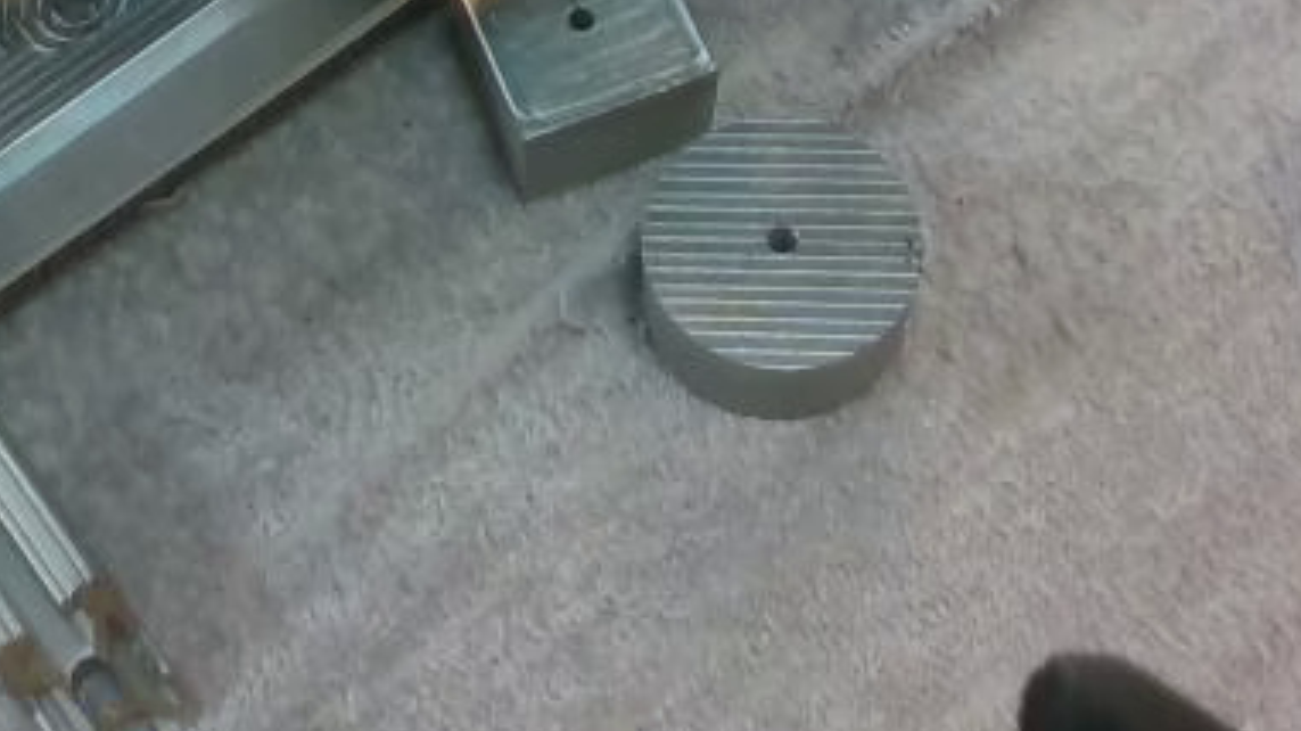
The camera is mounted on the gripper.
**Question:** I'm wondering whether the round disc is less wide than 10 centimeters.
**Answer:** yes

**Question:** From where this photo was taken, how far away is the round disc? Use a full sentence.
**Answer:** From the lens, the round disc is about 37.0 centimeters away.

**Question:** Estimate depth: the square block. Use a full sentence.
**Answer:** The distance from the camera to the square block comes out to 39.1 centimeters.

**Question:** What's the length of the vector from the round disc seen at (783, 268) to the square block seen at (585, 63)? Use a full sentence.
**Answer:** The distance separating the round disc and the square block is roughly 5.4 centimeters.

